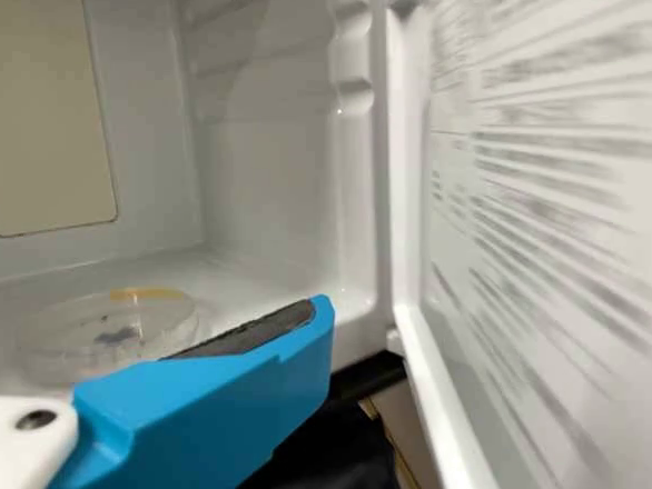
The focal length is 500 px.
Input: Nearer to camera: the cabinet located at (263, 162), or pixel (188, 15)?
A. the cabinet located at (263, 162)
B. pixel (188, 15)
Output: A. the cabinet located at (263, 162)
